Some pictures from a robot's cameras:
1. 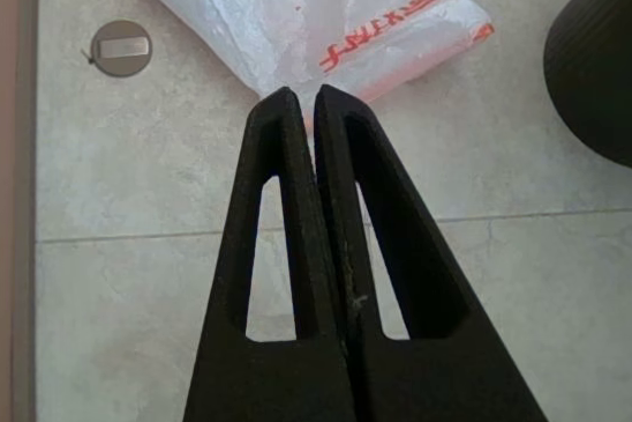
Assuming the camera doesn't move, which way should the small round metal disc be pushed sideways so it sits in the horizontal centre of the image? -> Right
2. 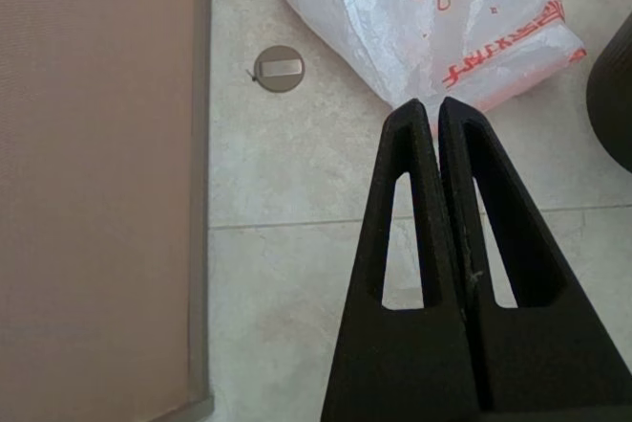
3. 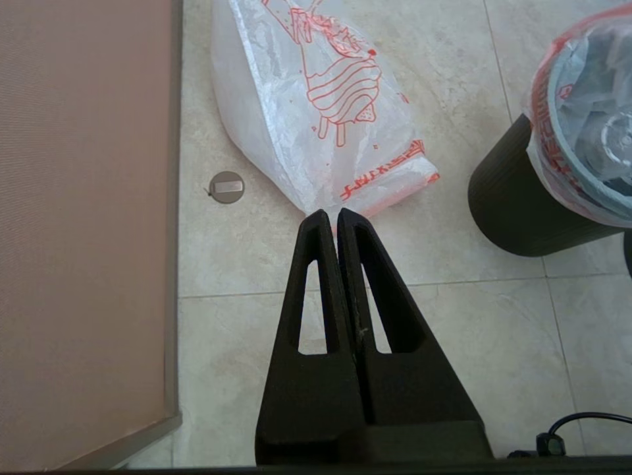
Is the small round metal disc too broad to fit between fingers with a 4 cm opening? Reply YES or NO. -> YES
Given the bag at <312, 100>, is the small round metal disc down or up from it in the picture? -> Down
